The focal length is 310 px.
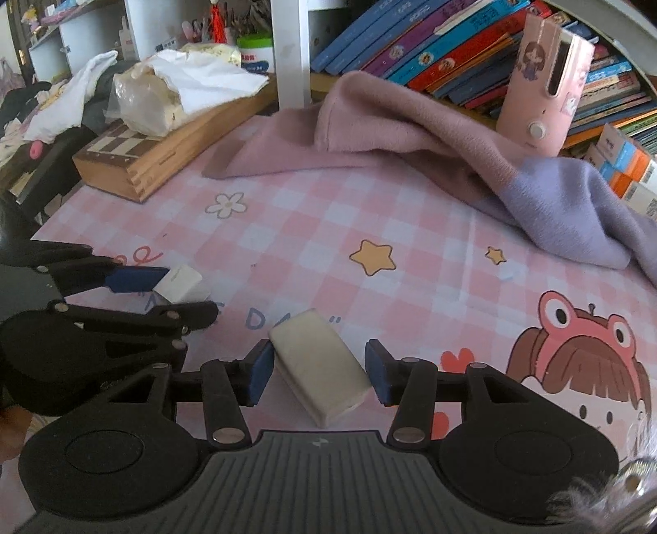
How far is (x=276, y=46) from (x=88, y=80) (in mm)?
347

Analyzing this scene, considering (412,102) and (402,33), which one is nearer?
(412,102)

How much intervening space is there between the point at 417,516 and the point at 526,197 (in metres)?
0.256

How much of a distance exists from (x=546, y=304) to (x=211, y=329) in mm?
261

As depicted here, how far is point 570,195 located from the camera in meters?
0.198

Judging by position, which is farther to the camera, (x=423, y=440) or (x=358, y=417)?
(x=358, y=417)

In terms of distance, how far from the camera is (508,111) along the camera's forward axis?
0.854ft

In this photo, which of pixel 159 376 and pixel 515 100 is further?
pixel 515 100

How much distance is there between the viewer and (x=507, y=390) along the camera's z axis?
6.9 cm

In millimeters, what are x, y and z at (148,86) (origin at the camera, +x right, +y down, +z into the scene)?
(-158, -175, 214)

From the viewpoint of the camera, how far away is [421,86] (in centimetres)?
33.8

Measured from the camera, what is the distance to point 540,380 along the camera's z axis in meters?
0.166

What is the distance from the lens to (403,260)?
0.230 m

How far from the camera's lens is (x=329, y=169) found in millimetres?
299

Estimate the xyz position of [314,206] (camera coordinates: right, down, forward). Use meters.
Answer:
(-0.004, -0.059, 0.266)

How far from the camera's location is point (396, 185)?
0.285 meters

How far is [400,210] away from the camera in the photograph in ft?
0.864

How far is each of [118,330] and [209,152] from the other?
0.903ft

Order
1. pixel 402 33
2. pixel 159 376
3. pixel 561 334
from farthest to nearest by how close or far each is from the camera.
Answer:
pixel 402 33 → pixel 561 334 → pixel 159 376

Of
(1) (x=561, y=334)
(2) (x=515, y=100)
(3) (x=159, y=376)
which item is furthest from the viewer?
(2) (x=515, y=100)

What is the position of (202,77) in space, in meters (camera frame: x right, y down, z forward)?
(-0.099, -0.168, 0.210)

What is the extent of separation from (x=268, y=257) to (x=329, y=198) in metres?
0.084

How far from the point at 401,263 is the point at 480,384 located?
161 mm
